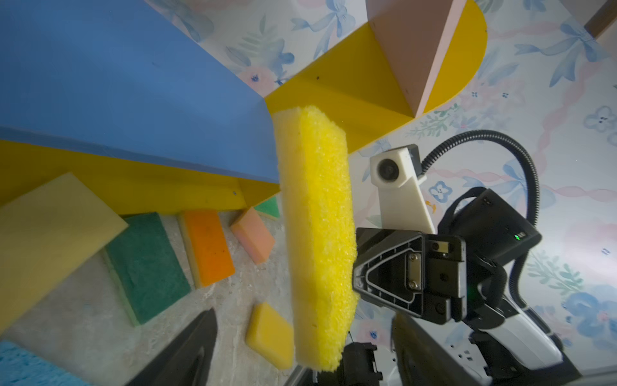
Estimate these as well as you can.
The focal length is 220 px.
### distance from camera to the held yellow sponge at <317, 234>?
Around 10.0 cm.

### Need depth of the point at <475, 218> from the camera.
Around 22.6 cm.

### Give the depth of the point at <167, 215> relative to the camera.
Around 33.0 cm.

### Depth check: which is nearer the camera, the point at <85, 313> or the point at <237, 73>?
The point at <85, 313>.

### Farther one, the point at <74, 58> or the point at <109, 304>?
The point at <109, 304>.

